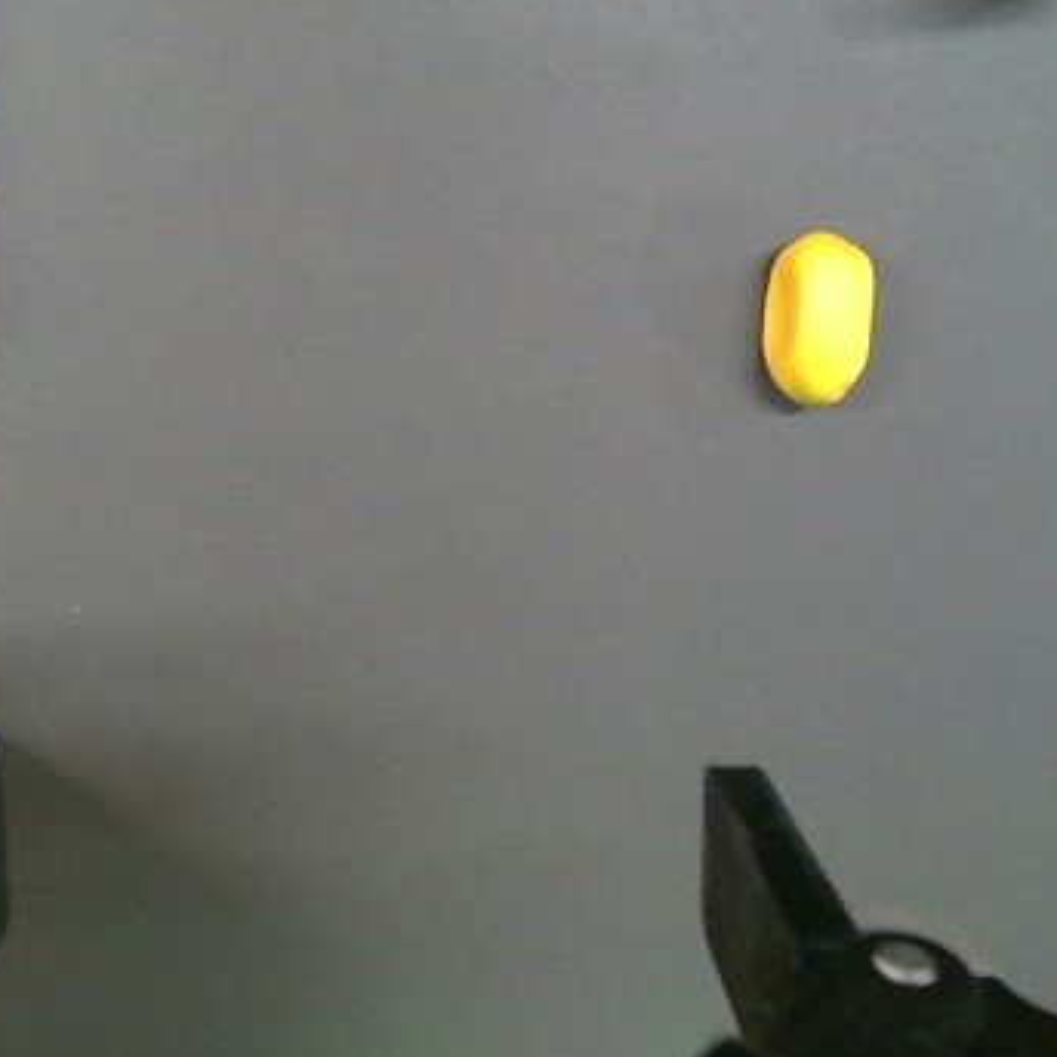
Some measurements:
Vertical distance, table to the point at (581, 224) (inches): 0.0
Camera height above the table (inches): 23.4
